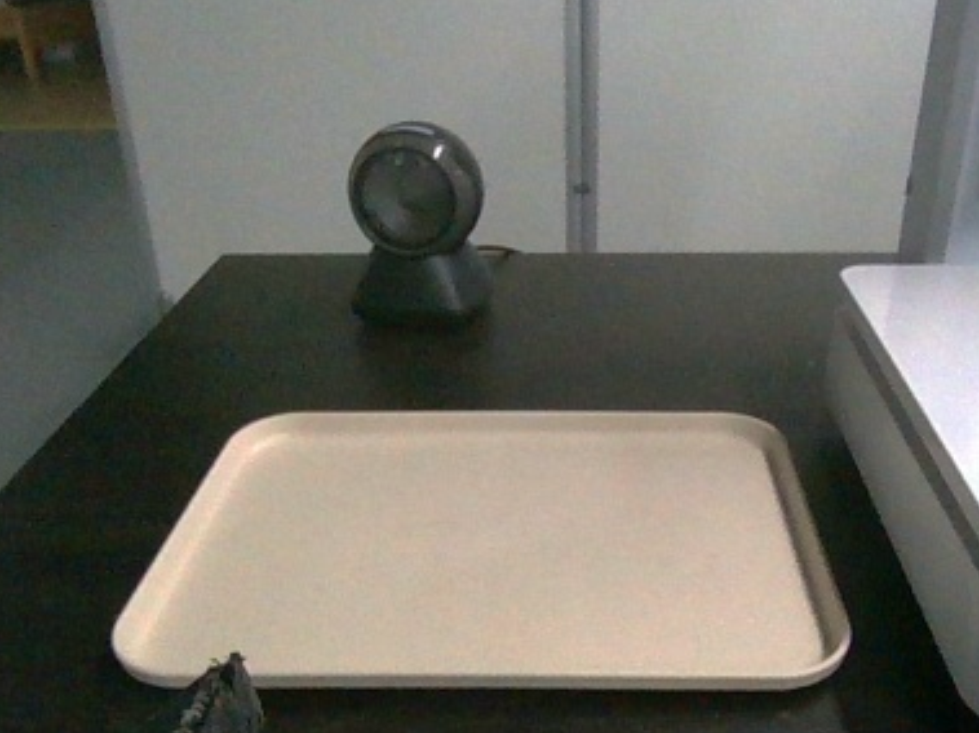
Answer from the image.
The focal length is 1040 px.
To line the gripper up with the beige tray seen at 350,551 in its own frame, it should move 118 mm left and 213 mm down.
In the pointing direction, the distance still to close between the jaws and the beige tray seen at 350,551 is 332 mm.
